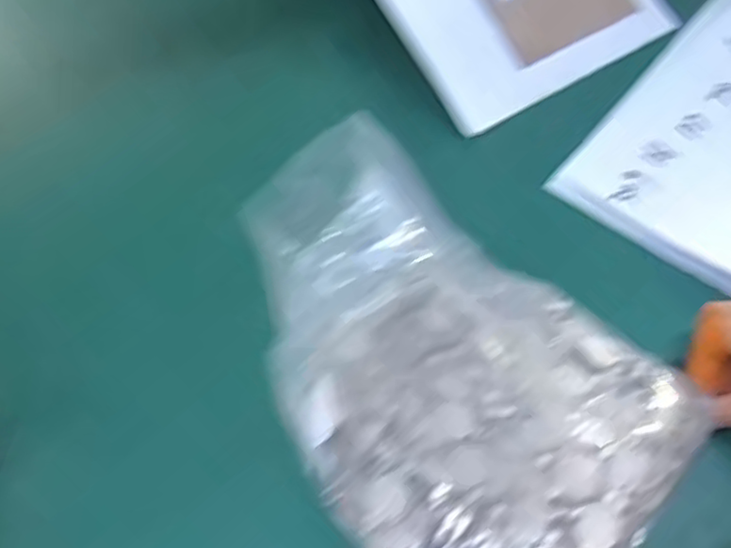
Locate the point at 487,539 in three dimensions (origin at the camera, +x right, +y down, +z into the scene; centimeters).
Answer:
(5.3, 11.3, 29.3)

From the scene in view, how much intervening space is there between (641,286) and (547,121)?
138mm

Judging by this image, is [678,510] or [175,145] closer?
[678,510]

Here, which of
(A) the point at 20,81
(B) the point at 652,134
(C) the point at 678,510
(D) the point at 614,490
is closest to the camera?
(D) the point at 614,490

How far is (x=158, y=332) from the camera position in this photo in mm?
644

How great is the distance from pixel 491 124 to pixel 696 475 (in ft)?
0.878

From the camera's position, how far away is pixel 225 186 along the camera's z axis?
2.162ft

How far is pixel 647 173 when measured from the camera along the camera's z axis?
45.6 cm

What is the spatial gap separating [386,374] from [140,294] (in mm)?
347

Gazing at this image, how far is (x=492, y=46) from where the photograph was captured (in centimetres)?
50.2

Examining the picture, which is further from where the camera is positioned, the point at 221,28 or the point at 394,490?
the point at 221,28

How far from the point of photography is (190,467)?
621 mm

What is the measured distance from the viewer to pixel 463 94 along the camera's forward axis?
489 millimetres

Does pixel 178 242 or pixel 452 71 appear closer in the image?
pixel 452 71

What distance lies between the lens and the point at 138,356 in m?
0.635

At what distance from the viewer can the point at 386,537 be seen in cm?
31.4

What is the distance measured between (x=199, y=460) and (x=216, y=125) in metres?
0.288

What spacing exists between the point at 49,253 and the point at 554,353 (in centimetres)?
45.4

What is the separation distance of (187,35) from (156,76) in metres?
0.044

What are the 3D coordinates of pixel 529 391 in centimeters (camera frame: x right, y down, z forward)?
(8.0, 5.7, 33.0)

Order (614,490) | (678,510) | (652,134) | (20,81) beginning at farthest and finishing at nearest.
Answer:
(20,81) > (652,134) > (678,510) > (614,490)

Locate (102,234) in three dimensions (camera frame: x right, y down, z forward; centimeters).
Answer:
(-21.5, -3.3, 64.5)

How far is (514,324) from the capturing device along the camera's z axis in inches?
14.30
